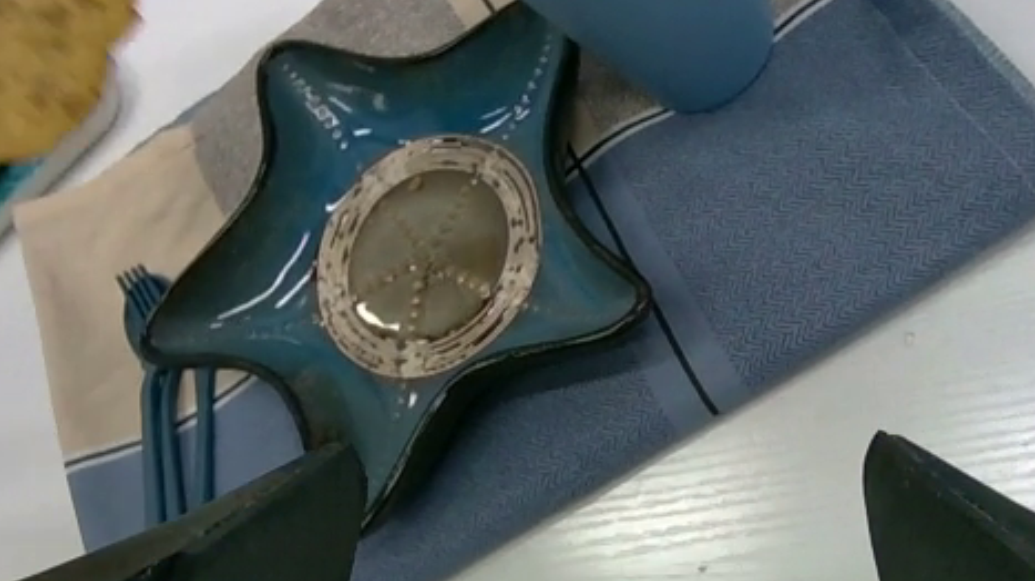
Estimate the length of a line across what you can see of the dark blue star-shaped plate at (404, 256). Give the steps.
Real size ≈ 17.3 cm
Opposite edges: (214, 365), (568, 99)
Size in the image = √((568 − 214)² + (365 − 99)²) = 443 px
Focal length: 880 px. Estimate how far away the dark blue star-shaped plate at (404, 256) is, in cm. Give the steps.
Distance from the camera = focal length × real size ÷ size in the image = 880 × 17.3 ÷ 443 = 34.4 cm
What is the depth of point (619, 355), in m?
0.311
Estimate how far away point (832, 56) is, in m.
0.317
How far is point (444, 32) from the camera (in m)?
0.380
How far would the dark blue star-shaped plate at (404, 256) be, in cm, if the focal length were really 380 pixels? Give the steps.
Distance from the camera = focal length × real size ÷ size in the image = 380 × 17.3 ÷ 443 = 14.8 cm
